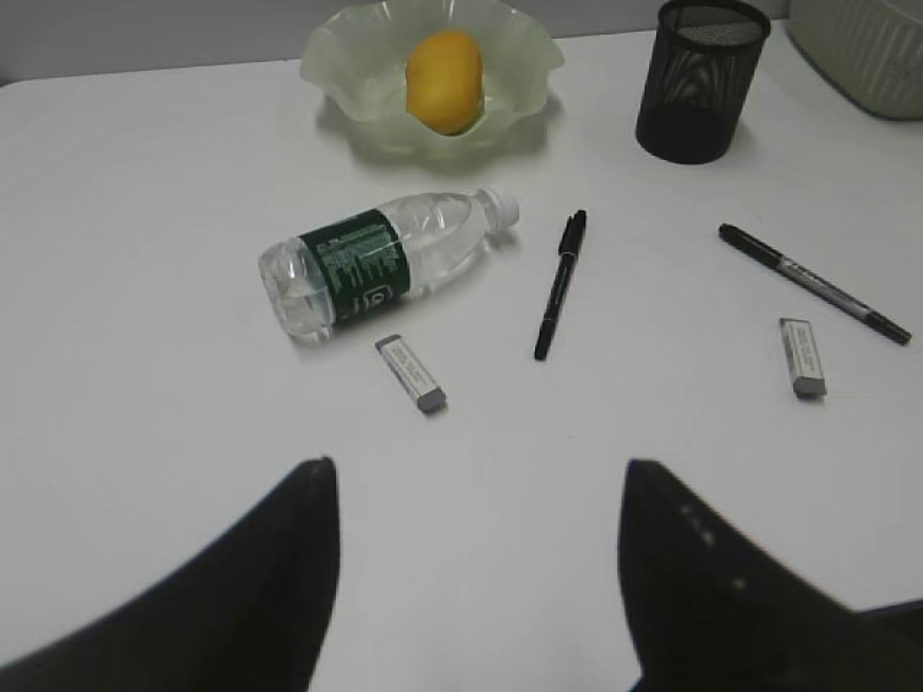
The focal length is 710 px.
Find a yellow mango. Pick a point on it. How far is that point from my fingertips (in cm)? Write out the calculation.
Where the fingertips would meet: pixel (475, 506), depth ≈ 12.0 cm
Yellow mango: pixel (443, 64), depth ≈ 56.0 cm
Ahead = object depth − fingertip depth = 56.0 − 12.0 = 44.0 cm
Right of the fingertips ≈ -1.7 cm
Down from the fingertips ≈ -23.3 cm
Distance = √(ahead² + right² + down²) = √(44.0² + (-1.7)² + (-23.3)²) = 49.8 cm
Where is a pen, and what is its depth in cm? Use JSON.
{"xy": [767, 255], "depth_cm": 49.5}
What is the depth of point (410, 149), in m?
0.567
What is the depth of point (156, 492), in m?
0.378
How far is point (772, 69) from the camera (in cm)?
67.6
